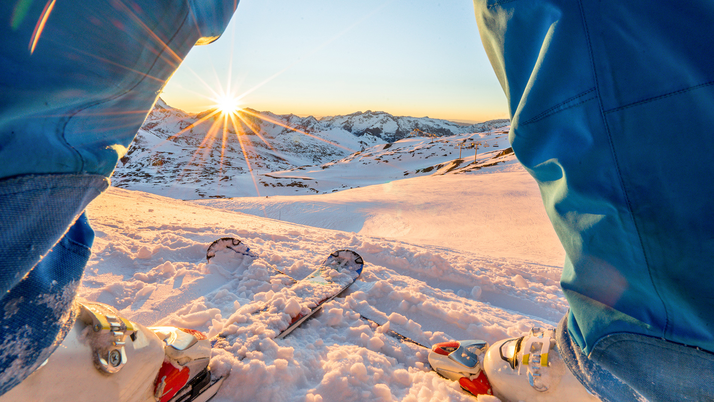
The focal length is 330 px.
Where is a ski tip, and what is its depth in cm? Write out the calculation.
Position in the image: (227, 245)
Edges: (205, 250), (249, 248)
Size in pixels = √((249 − 205)² + (250 − 248)²) = 44 px
Physical size ≈ 10.4 cm
Depth = focal length × physical size / size in pixels = 330 × 10.4 / 44 = 78.0 cm
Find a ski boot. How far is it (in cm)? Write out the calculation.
Position in the image: (513, 369)
Edges: (428, 357), (598, 399)
Size in pixels = √((598 − 428)² + (399 − 357)²) = 175 px
Physical size ≈ 24.3 cm
Depth = focal length × physical size / size in pixels = 330 × 24.3 / 175 = 45.8 cm
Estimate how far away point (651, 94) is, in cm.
28.0
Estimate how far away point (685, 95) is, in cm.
27.4
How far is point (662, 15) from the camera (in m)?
0.28
